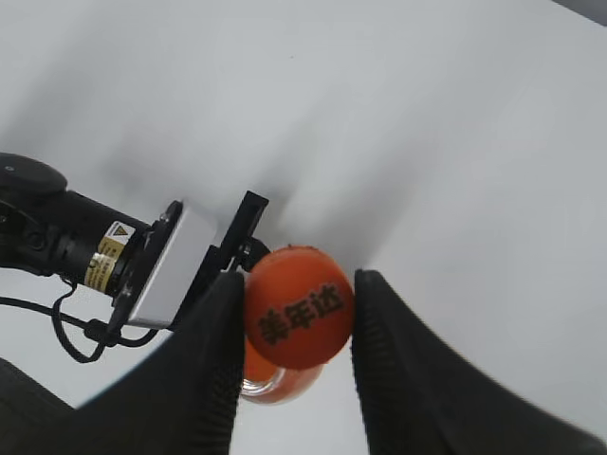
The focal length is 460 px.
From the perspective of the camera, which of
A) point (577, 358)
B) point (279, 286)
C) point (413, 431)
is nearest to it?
point (413, 431)

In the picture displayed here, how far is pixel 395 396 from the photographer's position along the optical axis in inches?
3.01

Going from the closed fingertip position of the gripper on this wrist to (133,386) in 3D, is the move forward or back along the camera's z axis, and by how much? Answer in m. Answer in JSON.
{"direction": "back", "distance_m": 0.050}

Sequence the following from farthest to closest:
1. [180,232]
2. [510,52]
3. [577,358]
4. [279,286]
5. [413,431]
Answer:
[510,52] > [577,358] > [180,232] > [279,286] > [413,431]

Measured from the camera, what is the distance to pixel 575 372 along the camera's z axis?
1.318 feet

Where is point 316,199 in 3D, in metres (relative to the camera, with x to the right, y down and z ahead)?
(0.010, -0.010, 0.443)

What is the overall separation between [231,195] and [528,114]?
290 mm

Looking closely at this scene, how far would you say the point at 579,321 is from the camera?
1.335 feet

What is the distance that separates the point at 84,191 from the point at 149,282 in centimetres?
25.4

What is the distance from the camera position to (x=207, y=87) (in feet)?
1.534

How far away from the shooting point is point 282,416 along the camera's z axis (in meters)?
0.418

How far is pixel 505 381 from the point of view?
0.407m

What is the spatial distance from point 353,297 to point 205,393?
5.1 centimetres

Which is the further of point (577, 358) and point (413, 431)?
point (577, 358)

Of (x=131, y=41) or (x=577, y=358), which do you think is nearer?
(x=577, y=358)

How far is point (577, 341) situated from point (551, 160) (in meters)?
0.161

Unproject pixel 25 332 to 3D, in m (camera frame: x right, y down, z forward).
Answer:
(-0.267, 0.117, 0.447)

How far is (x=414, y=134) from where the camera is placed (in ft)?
1.454

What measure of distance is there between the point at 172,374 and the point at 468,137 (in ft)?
1.358

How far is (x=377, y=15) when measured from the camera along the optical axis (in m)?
0.463

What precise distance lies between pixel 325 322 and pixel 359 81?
378 millimetres

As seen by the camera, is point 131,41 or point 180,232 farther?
point 131,41

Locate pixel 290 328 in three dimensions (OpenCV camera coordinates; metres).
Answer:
(-0.004, 0.029, 0.114)

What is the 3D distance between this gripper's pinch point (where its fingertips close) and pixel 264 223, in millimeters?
326

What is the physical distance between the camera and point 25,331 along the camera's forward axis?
0.448m

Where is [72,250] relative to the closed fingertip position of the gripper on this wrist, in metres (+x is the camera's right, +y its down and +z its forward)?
(-0.154, 0.002, 0.192)

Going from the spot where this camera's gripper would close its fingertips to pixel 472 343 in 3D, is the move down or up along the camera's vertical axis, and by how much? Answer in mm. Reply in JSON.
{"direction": "down", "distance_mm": 93}
